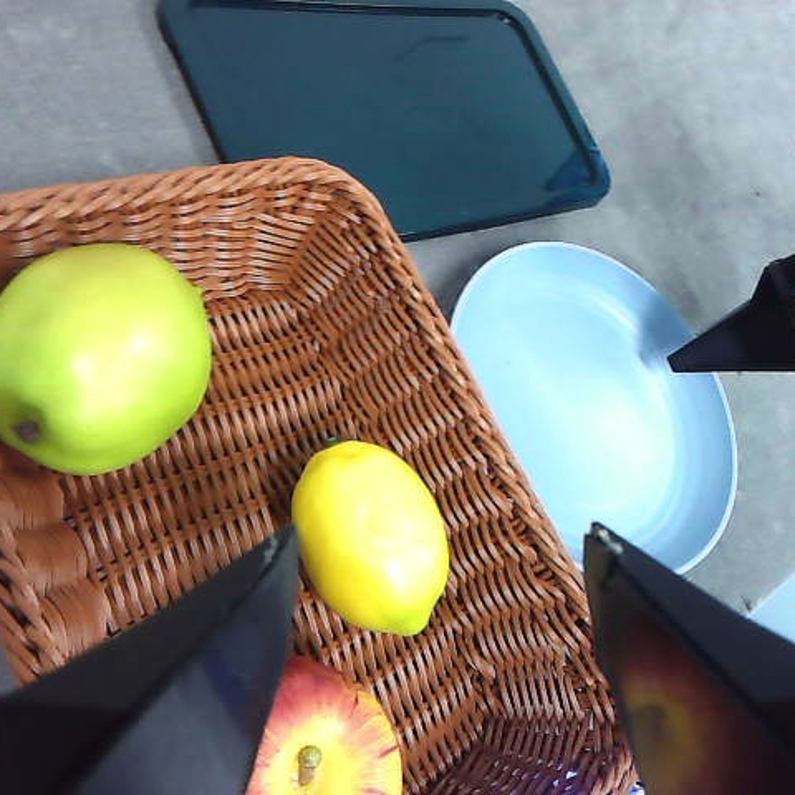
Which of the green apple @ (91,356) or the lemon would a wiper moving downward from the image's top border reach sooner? The green apple.
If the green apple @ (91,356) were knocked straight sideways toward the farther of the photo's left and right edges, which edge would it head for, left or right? Right.
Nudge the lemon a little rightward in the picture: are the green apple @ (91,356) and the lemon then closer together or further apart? Further apart.
